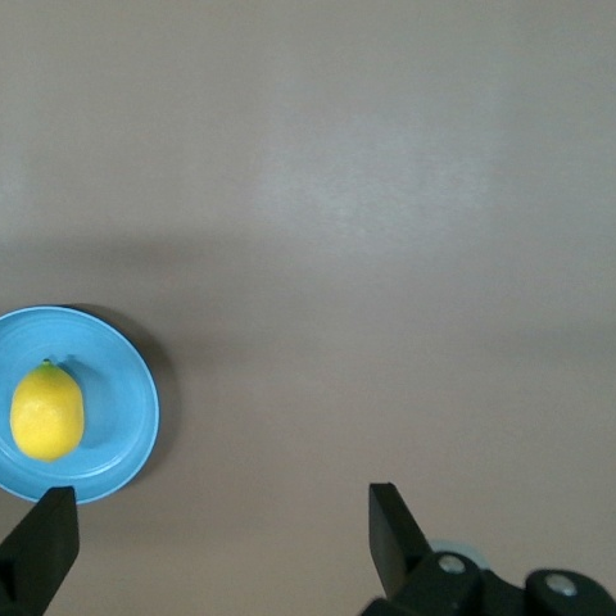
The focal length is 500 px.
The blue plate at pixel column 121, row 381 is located 34.0 cm from the end effector's fingertips.
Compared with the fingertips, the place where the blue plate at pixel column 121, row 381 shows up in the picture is higher.
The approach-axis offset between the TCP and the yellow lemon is 26.3 cm.
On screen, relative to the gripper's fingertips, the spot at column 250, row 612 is lower.
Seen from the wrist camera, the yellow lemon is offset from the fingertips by 16.9 cm left.
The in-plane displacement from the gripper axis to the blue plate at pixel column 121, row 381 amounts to 11.8 cm left and 4.6 cm down.
